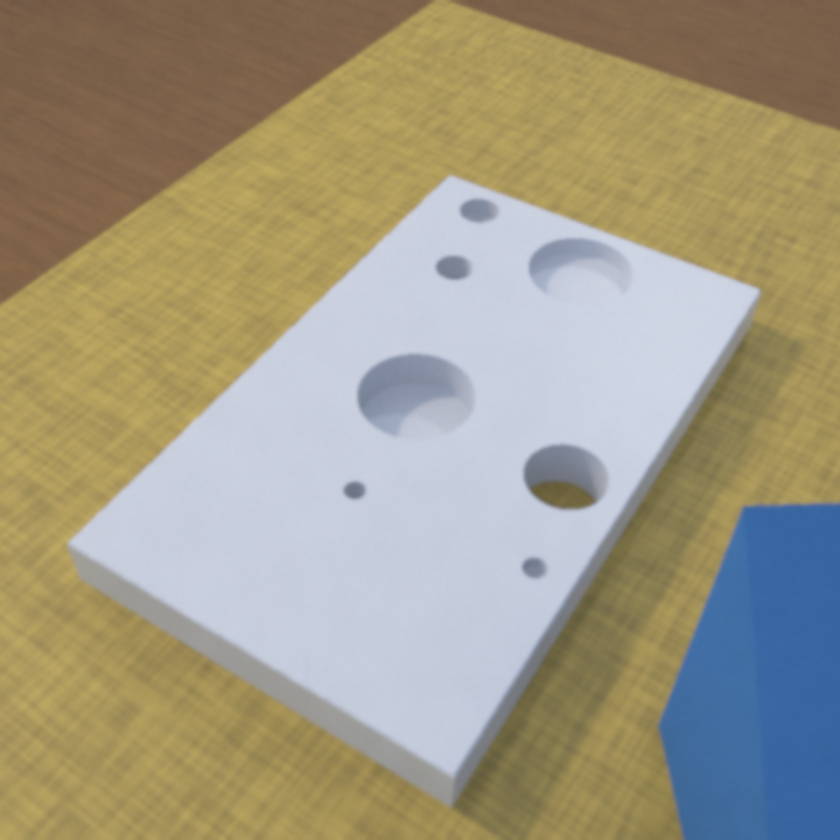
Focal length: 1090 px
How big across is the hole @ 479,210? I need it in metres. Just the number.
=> 0.014
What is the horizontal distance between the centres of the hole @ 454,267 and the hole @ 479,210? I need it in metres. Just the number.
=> 0.031
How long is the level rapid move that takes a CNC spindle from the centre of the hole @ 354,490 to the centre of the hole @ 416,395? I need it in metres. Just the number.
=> 0.038
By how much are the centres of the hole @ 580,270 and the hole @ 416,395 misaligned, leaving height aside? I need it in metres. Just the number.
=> 0.076
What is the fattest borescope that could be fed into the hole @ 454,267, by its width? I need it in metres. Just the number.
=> 0.012
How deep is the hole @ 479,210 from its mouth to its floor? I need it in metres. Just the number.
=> 0.006
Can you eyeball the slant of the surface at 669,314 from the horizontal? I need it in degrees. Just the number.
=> 0
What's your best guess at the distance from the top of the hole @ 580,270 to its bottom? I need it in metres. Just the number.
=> 0.007
